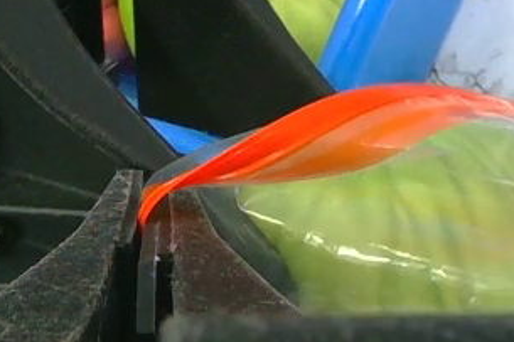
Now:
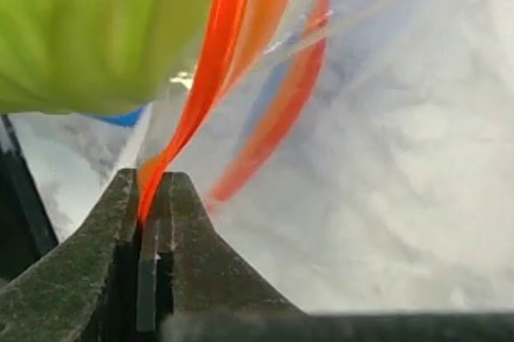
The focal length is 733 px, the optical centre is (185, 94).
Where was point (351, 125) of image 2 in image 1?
hidden
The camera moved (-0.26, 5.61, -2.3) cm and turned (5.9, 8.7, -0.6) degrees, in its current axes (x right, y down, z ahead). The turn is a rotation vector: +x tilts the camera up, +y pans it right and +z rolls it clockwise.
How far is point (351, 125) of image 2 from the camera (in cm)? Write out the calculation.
Same point in image 1: hidden, so can't triangulate
Estimated depth ≈ 39.3 cm
